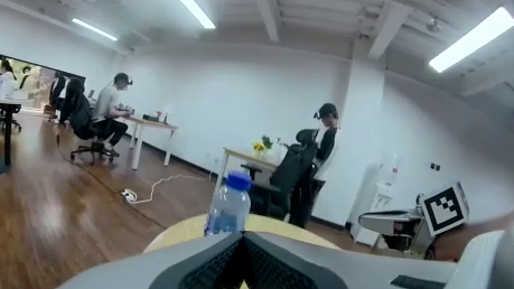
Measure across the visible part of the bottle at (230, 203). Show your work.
Physical span: about 6.1 cm
Edges: (212, 200), (249, 208)
Span in pixels = sqrt((249 - 212)^2 + (208 - 200)^2) = 38 px
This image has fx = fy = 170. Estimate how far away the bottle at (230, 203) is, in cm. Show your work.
Distance from the camera = focal length * physical span / span in pixels = 170 * 6.1 / 38 = 27.3 cm
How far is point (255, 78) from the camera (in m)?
2.85
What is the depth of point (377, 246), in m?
1.76
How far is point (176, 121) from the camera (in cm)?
343.3
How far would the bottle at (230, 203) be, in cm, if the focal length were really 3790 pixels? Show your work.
Distance from the camera = focal length * physical span / span in pixels = 3790 * 6.1 / 38 = 608.4 cm
